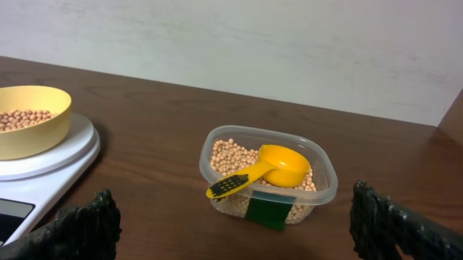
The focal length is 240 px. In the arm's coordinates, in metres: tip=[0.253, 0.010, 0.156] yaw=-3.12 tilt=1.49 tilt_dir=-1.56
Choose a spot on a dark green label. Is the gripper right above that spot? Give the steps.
Dark green label: pixel (269, 211)
Where the gripper would land: below the image
Error right in the image ≈ 0.064 m
Error up in the image ≈ 0.123 m
Image right, in the arm's axes = (cos(yaw), sin(yaw)) = (cos(-3.12), sin(-3.12)) = (-1.000, -0.022)
Image up, in the arm's axes = (-sin(yaw), cos(yaw)) = (0.022, -1.000)
Move = error right × image right + error up × image up = 0.064 × (-1.000, -0.022) + 0.123 × (0.022, -1.000) = (-0.061, -0.124) m
New position = tip + move = (0.253, 0.010) + (-0.061, -0.124) = (0.192, -0.114) m
Length of the move = √((-0.061)² + (-0.124)²) = 0.138 m
Lined up (within 0.02 m)? 0.138 ≥ 0.02, so no
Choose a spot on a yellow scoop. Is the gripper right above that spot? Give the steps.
Yellow scoop: pixel (278, 165)
Where the gripper would land: below the image
Error right in the image ≈ 0.072 m
Error up in the image ≈ 0.161 m
Image right, in the arm's axes = (cos(yaw), sin(yaw)) = (cos(-3.12), sin(-3.12)) = (-1.000, -0.022)
Image up, in the arm's axes = (-sin(yaw), cos(yaw)) = (0.022, -1.000)
Move = error right × image right + error up × image up = 0.072 × (-1.000, -0.022) + 0.161 × (0.022, -1.000) = (-0.068, -0.163) m
New position = tip + move = (0.253, 0.010) + (-0.068, -0.163) = (0.185, -0.153) m
Length of the move = √((-0.068)² + (-0.163)²) = 0.177 m
Lined up (within 0.02 m)? 0.177 ≥ 0.02, so no
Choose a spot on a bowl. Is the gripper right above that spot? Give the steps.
Bowl: pixel (29, 137)
Where the gripper would land: below the image
Error right in the image ≈ -0.207 m
Error up in the image ≈ 0.146 m
Image right, in the arm's axes = (cos(yaw), sin(yaw)) = (cos(-3.12), sin(-3.12)) = (-1.000, -0.022)
Image up, in the arm's axes = (-sin(yaw), cos(yaw)) = (0.022, -1.000)
Move = error right × image right + error up × image up = -0.207 × (-1.000, -0.022) + 0.146 × (0.022, -1.000) = (0.210, -0.141) m
New position = tip + move = (0.253, 0.010) + (0.210, -0.141) = (0.463, -0.131) m
Length of the move = √(0.210² + (-0.141)²) = 0.253 m
Lined up (within 0.02 m)? 0.253 ≥ 0.02, so no
